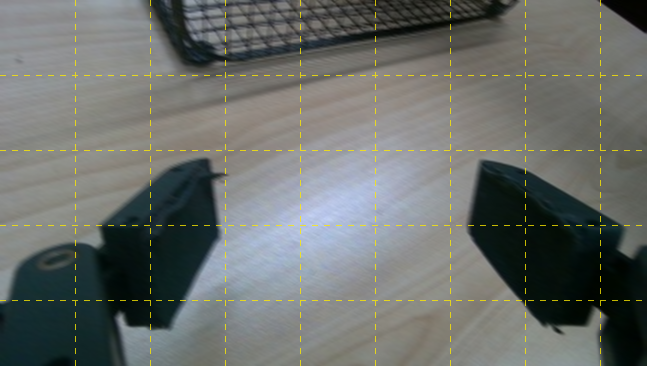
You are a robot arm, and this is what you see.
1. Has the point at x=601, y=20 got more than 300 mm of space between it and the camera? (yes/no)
Yes.
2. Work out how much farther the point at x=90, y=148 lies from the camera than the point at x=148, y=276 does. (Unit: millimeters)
85
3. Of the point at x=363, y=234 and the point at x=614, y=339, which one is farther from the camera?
point at x=363, y=234
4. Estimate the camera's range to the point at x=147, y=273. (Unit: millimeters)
68
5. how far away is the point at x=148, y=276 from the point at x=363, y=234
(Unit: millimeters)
111
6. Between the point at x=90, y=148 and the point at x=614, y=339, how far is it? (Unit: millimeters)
193
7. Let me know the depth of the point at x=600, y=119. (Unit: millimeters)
278
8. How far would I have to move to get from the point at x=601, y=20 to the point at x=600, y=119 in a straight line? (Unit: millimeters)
223
